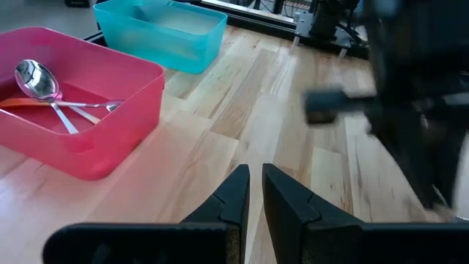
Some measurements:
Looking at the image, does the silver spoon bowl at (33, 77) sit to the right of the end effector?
no
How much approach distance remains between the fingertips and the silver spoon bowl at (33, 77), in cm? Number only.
16.6
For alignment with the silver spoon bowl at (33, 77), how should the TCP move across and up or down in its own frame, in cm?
left by 23.3; up by 2.6
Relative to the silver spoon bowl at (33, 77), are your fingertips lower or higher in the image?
lower
